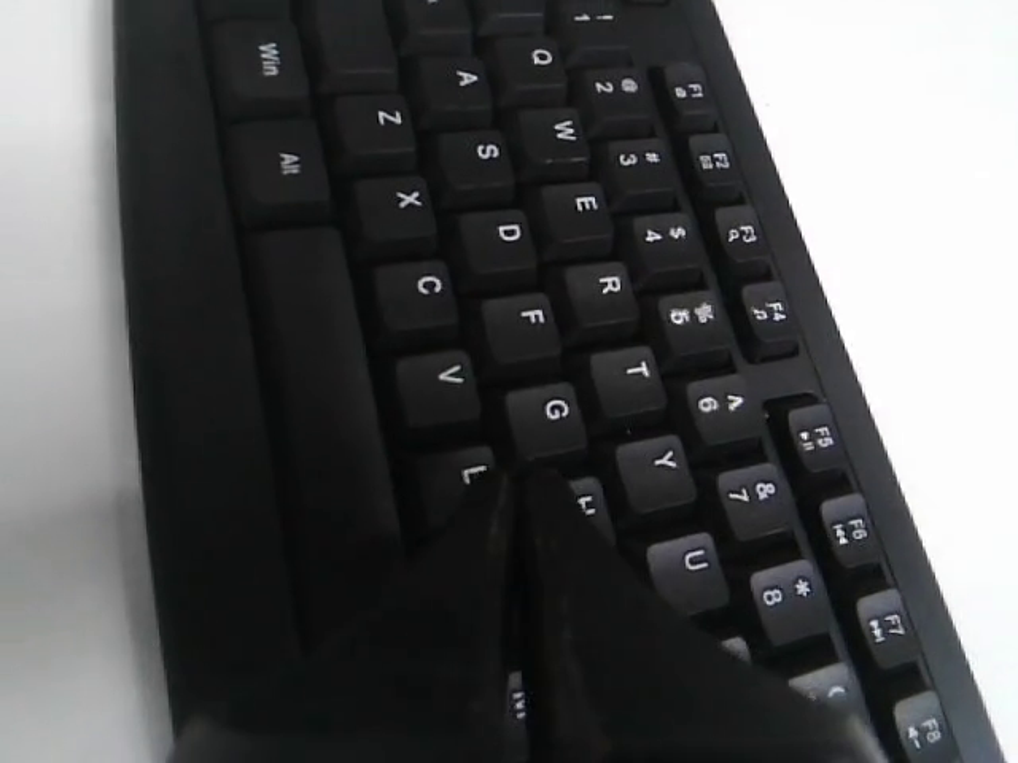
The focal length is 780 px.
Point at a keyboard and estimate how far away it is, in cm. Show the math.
Position in the image: (447, 242)
Opposite edges: (135, 381), (856, 381)
Apparent size = 856 - 135 = 721 px
Physical size ≈ 14.8 cm
Distance from the camera = focal length × physical size / apparent size = 780 × 14.8 / 721 = 16.0 cm
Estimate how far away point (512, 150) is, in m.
0.171
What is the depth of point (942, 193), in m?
0.237
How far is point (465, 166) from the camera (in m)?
0.164
